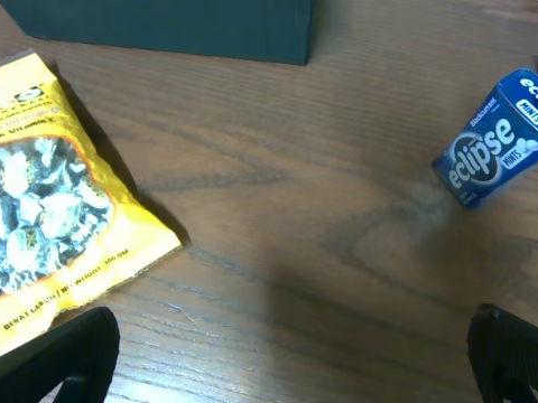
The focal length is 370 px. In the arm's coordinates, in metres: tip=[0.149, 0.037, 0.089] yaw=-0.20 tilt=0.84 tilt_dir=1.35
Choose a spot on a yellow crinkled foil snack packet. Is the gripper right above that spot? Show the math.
Yellow crinkled foil snack packet: at (48, 235)
Going straight down, the gripper lands at: (286, 344)
Error right in the image: about -0.121 m
Error up in the image: about 0.049 m
Image right, in the arm's axes = (cos(yaw), sin(yaw)) = (cos(-0.20), sin(-0.20)) = (0.980, -0.199)
Image up, in the arm's axes = (-sin(yaw), cos(yaw)) = (0.199, 0.980)
Move = error right * image right + error up * image up = -0.121 * (0.980, -0.199) + 0.049 * (0.199, 0.980) = (-0.109, 0.072) m
New position = tip + move = (0.149, 0.037) + (-0.109, 0.072) = (0.040, 0.109) m
Distance to move = sqrt((-0.109)^2 + 0.072^2) = 0.131 m
Lined up (within 0.02 m)? 0.131 >= 0.02, so no
